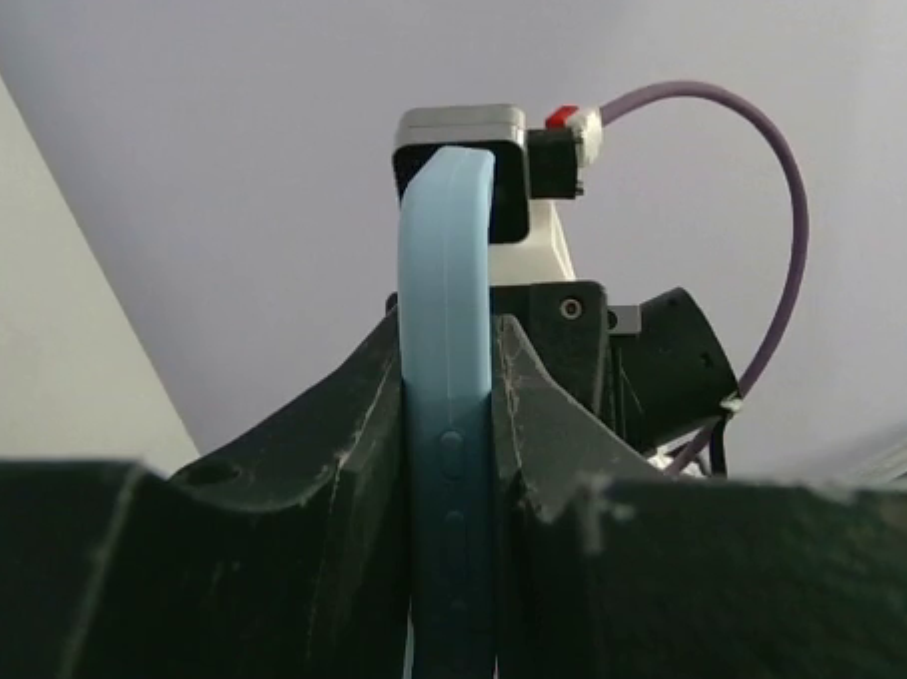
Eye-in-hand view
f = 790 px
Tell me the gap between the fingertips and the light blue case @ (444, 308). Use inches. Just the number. 2
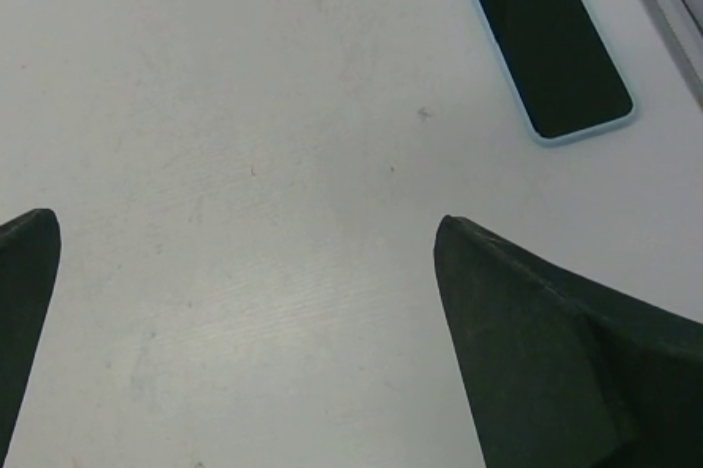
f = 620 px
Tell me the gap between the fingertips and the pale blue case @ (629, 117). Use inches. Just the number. 16
